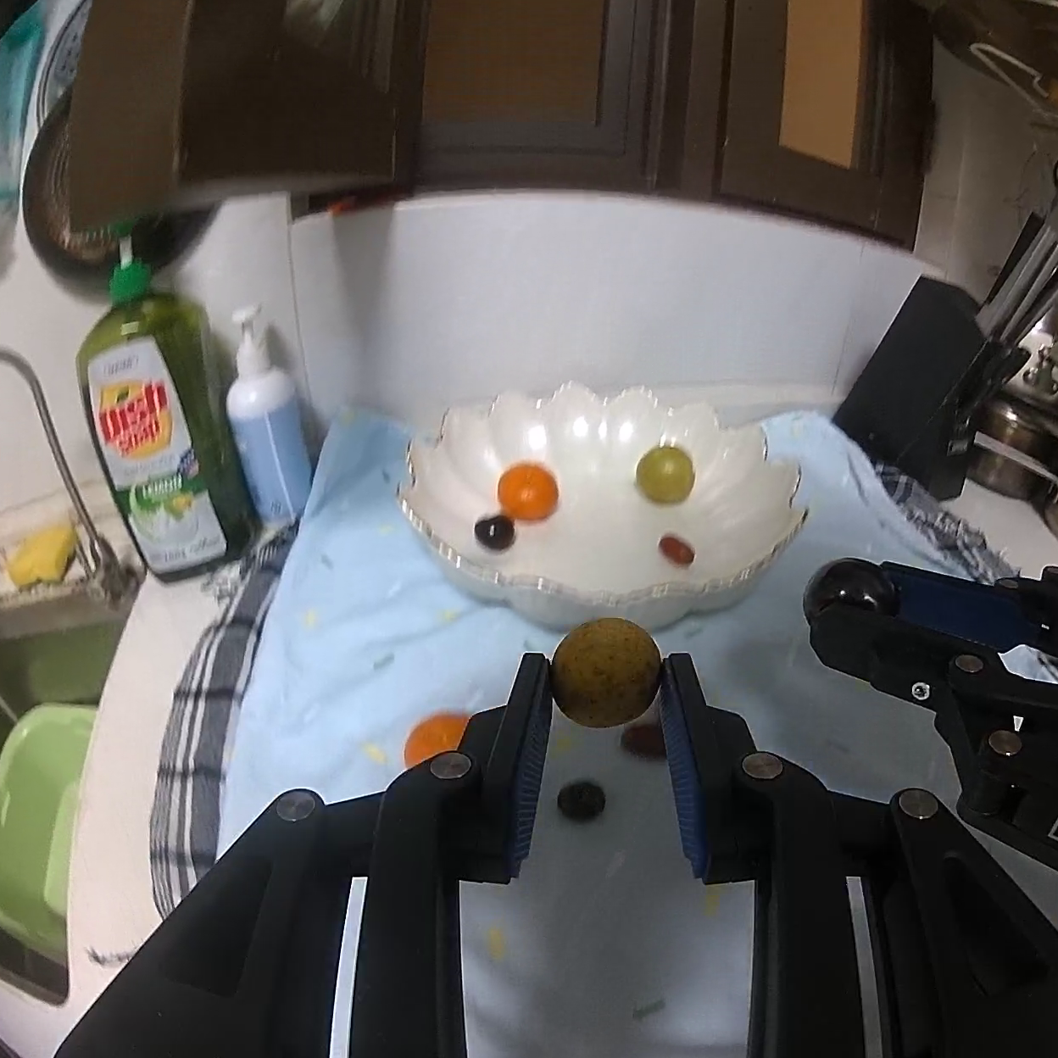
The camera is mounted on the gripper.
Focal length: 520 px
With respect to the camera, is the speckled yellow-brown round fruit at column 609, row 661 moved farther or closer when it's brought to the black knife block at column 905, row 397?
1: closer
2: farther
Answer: 2: farther
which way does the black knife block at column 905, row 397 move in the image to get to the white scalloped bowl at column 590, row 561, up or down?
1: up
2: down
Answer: 2: down
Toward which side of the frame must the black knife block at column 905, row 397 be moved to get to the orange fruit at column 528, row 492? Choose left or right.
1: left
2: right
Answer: 1: left
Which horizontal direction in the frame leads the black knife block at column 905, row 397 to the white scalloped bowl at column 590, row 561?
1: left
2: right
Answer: 1: left
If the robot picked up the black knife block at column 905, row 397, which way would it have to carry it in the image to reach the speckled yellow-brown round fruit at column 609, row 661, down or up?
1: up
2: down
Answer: 2: down
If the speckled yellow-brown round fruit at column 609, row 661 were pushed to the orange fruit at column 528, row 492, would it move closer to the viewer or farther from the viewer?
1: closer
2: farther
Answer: 2: farther
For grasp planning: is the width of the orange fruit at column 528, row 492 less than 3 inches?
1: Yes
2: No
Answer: 1: Yes
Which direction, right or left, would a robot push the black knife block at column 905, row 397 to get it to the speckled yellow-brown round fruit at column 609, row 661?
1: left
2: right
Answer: 1: left
